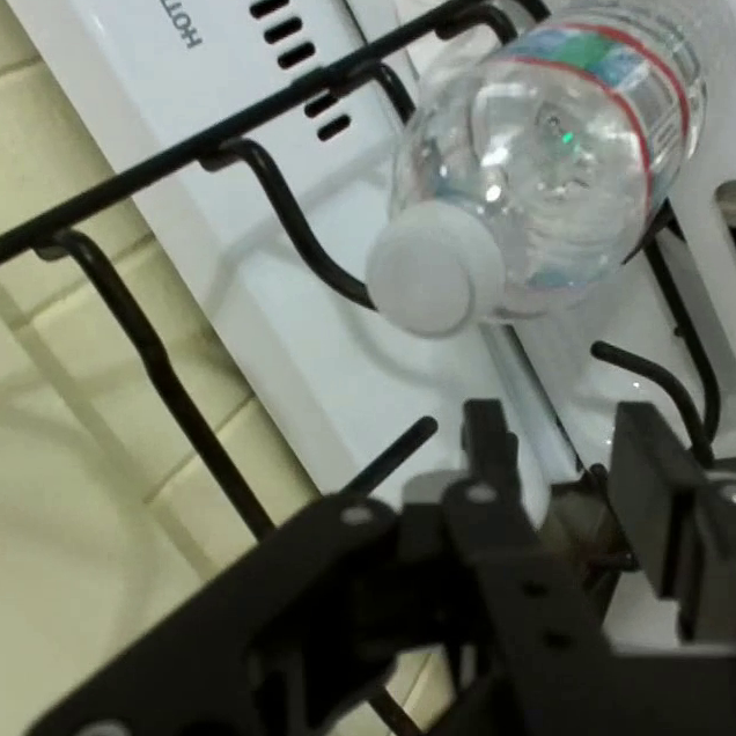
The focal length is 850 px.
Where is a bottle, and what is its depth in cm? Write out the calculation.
Pixel: (551, 139)
Endpoints: (487, 57), (621, 261)
Size in the image = √((621 − 487)² + (261 − 57)²) = 244 px
Real size ≈ 6.0 cm
Distance = focal length × real size / size in the image = 850 × 6.0 / 244 = 20.9 cm
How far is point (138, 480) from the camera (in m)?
0.330
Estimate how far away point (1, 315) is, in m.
0.301
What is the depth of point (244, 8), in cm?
34.3
